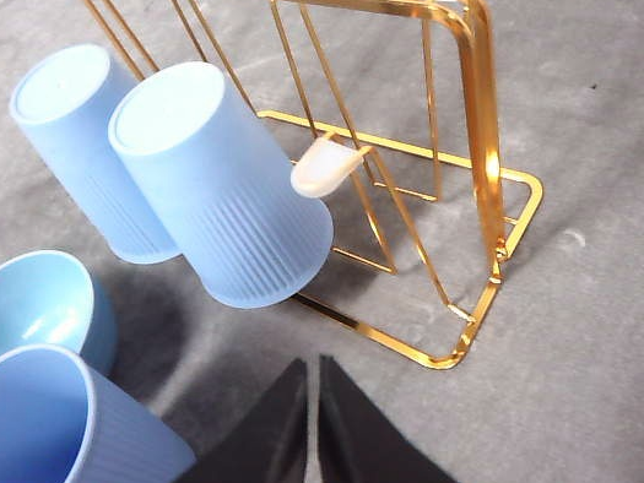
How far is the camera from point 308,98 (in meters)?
0.433

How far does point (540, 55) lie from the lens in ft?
1.256

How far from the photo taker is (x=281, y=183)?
25.8 centimetres

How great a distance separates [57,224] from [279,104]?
0.207 meters

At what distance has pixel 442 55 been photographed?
41.4cm

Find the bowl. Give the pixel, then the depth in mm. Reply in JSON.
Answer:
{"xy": [19, 311], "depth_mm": 370}

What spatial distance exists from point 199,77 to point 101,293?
15.9 centimetres

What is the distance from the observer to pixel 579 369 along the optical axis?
26.9cm

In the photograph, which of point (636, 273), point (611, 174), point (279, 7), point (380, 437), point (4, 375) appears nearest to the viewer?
point (380, 437)

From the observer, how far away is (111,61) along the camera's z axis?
27.2 centimetres

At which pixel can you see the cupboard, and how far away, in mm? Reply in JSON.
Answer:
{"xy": [486, 196], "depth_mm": 242}

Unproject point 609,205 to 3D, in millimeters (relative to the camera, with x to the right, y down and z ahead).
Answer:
(158, -20, 309)

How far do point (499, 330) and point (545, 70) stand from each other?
189 mm

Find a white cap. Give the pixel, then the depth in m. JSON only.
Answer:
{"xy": [328, 167], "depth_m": 0.193}

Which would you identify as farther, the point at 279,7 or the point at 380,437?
the point at 279,7

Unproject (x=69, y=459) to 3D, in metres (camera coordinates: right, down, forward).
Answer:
(-0.135, 0.116, 0.294)

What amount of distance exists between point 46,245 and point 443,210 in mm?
315

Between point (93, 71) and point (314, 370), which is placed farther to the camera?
point (314, 370)

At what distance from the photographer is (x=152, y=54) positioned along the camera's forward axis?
0.542 m

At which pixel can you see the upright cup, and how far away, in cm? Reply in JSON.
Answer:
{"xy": [32, 455], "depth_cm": 27.4}

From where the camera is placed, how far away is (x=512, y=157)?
1.134 feet
